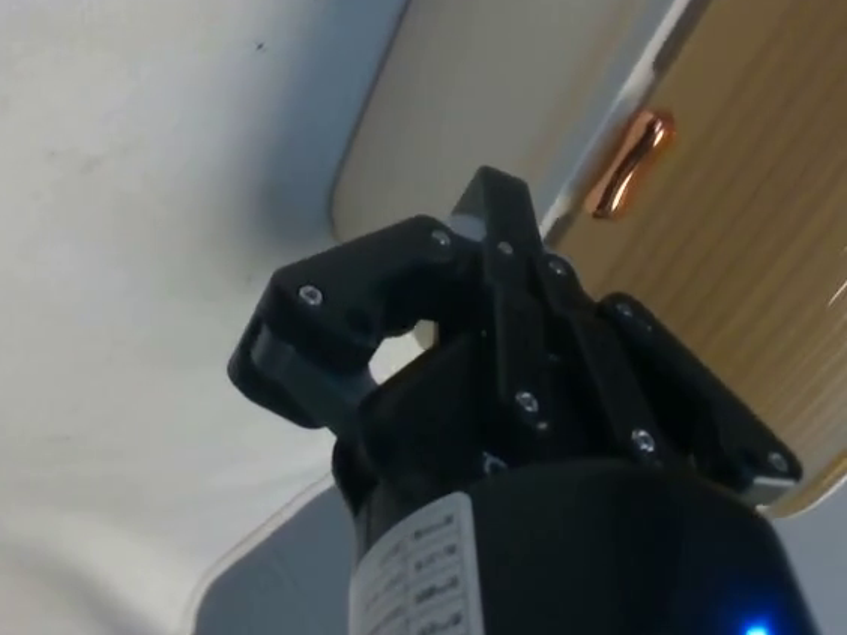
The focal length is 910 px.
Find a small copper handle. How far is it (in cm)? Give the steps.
Pixel: (648, 134)
Edges: (594, 217), (663, 111)
Span in the image = sqrt((663 - 594)^2 + (217 - 111)^2) = 126 px
Actual span ≈ 4.4 cm
Distance from the camera = focal length * actual span / span in the image = 910 * 4.4 / 126 = 31.8 cm
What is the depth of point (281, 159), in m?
0.446
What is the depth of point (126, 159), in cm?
39.5
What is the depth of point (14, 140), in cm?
35.8
